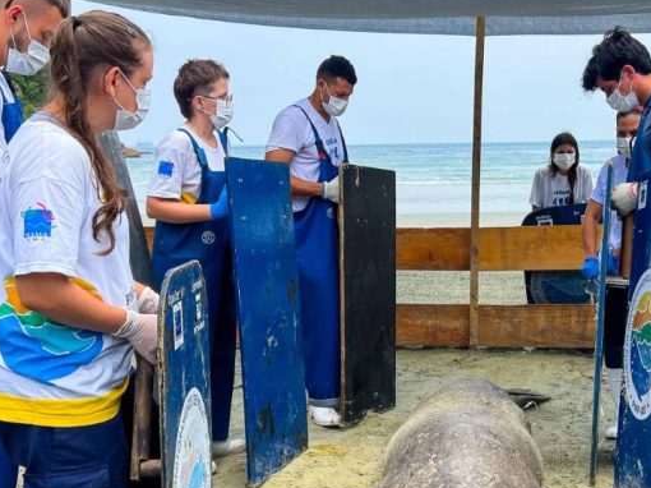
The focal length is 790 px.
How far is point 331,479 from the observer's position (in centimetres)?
452

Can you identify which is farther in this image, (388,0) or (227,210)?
(388,0)

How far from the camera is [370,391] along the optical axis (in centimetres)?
571

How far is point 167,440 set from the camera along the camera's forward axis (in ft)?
6.70

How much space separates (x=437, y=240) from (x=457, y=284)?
4488 millimetres

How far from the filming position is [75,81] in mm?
2308

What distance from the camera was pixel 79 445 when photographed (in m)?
2.24

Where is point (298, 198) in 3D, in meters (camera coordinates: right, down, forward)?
(-0.18, -0.31, 5.66)

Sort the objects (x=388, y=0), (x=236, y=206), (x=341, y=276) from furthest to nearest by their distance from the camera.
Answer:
(x=388, y=0), (x=341, y=276), (x=236, y=206)

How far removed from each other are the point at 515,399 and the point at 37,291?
4299mm

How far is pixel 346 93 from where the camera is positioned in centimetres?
581

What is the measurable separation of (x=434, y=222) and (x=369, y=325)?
20.5 m

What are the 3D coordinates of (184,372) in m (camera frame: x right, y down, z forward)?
(-0.39, 0.36, 2.26)

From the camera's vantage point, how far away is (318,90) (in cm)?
577

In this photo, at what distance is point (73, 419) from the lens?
2230 millimetres

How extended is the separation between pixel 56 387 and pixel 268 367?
96.1 inches

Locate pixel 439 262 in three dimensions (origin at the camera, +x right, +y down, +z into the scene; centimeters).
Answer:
(111, 18, 759)

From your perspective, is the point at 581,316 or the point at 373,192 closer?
the point at 373,192

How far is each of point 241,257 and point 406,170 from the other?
5567cm

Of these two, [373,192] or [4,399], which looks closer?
[4,399]

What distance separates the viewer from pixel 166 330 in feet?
6.88

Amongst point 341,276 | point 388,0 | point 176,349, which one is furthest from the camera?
point 388,0

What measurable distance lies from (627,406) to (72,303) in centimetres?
264
